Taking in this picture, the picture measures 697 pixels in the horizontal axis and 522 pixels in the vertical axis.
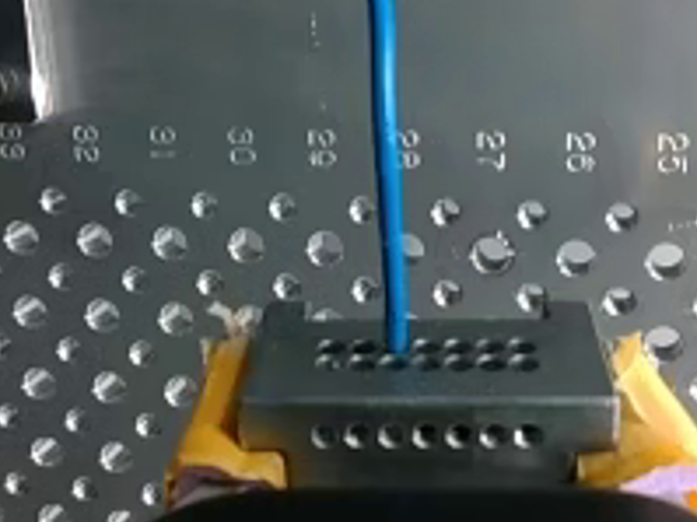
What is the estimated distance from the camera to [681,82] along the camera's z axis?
0.222m

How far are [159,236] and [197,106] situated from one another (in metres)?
0.035

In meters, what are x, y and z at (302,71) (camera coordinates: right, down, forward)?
(-0.010, -0.044, 0.242)

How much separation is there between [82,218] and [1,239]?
0.024 m

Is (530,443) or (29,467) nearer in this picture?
(530,443)

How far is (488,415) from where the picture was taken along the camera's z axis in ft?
0.361

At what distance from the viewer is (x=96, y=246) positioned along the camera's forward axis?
0.271m

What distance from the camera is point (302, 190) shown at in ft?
0.824

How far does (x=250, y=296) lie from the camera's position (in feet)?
0.863

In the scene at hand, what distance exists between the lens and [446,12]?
230mm

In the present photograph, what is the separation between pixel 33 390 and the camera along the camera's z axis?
28.7cm

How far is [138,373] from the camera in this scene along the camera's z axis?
0.277m

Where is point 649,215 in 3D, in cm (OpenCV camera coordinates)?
(6.7, -1.0, 23.2)

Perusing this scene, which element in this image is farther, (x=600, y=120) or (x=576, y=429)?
(x=600, y=120)

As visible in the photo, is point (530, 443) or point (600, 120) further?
point (600, 120)

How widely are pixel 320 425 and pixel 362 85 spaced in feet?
0.458

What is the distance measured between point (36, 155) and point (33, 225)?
0.060 feet
